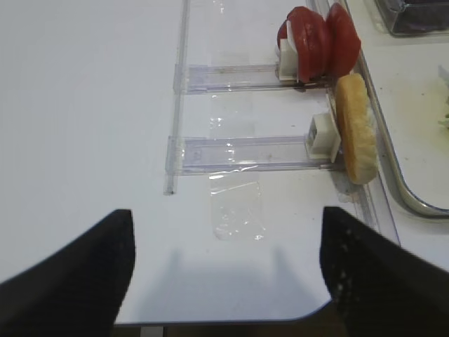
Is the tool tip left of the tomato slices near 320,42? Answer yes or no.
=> yes
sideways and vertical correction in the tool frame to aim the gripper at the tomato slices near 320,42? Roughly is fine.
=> 0.09 meters right and 0.05 meters up
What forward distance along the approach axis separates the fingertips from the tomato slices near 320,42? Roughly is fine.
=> approximately 0.24 meters
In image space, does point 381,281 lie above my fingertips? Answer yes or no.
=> no
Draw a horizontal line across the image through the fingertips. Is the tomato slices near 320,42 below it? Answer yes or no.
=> no
